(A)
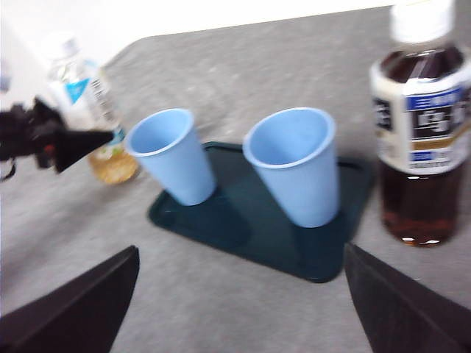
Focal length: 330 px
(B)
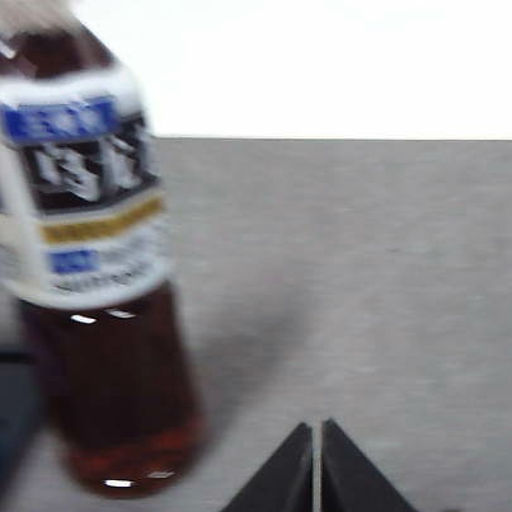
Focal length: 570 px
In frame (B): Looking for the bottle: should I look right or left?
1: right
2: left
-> 2: left
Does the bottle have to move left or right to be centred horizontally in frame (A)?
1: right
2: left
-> 1: right
